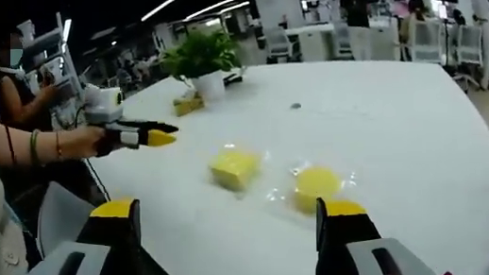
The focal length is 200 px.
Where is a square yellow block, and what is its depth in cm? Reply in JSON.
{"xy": [233, 168], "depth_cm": 39.6}
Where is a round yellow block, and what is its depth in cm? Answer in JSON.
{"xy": [318, 186], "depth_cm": 28.8}
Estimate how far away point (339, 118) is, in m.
0.503
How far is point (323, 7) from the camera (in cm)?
457.4
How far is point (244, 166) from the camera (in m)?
0.393
